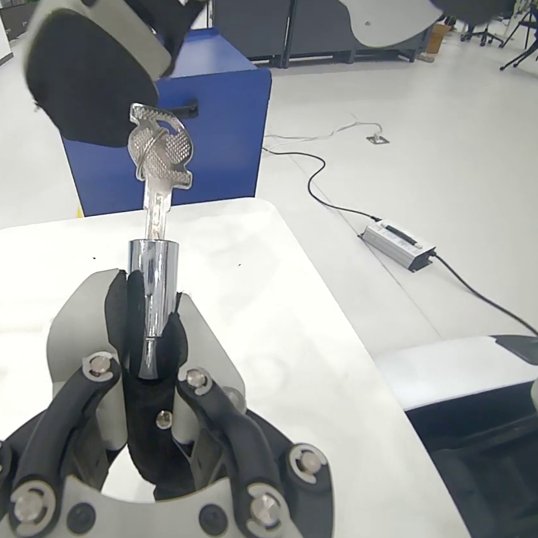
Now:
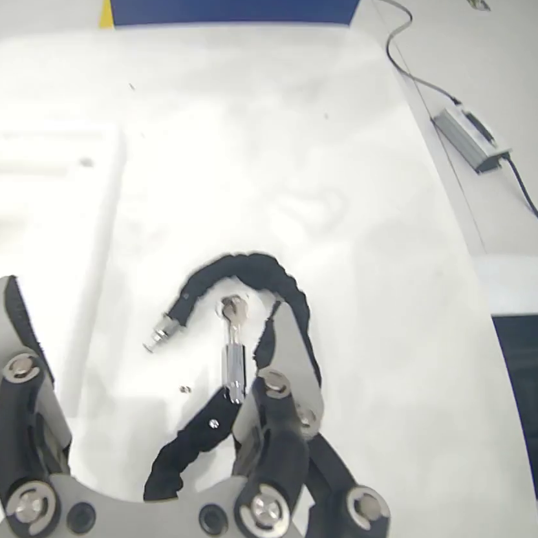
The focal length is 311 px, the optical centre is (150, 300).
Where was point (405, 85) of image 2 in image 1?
[330, 214]
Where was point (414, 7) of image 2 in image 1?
[325, 154]
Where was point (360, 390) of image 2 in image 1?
hidden
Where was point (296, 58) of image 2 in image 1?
[214, 225]
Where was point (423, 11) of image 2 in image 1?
[334, 155]
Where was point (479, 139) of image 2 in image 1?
[403, 244]
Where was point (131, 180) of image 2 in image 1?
hidden
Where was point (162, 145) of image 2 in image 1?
hidden
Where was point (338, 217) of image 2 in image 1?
[257, 341]
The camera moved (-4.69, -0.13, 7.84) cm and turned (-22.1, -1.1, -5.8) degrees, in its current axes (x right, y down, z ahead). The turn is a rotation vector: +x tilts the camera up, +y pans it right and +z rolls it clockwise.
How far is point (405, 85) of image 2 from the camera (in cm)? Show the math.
In image 1: (330, 214)
Lens distortion: too large to triangulate
Estimated depth ≈ 121.1 cm
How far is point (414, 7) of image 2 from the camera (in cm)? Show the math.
In image 1: (325, 154)
Lens distortion: too large to triangulate
Estimated depth ≈ 140.8 cm
